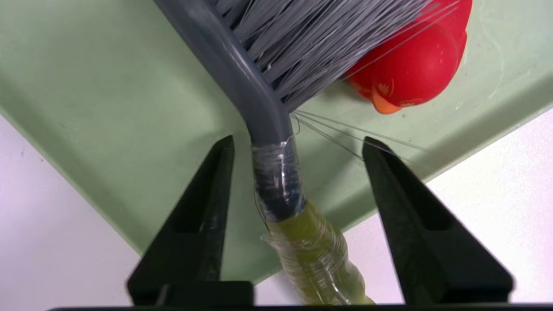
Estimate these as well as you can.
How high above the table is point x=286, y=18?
about 31 mm
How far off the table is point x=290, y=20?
about 31 mm
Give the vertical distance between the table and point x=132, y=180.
about 0 mm
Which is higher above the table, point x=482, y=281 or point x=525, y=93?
point x=482, y=281
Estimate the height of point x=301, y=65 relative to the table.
about 30 mm
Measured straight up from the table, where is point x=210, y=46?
about 39 mm
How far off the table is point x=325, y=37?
about 32 mm
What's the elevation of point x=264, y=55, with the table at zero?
about 29 mm
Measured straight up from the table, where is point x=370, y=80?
about 25 mm
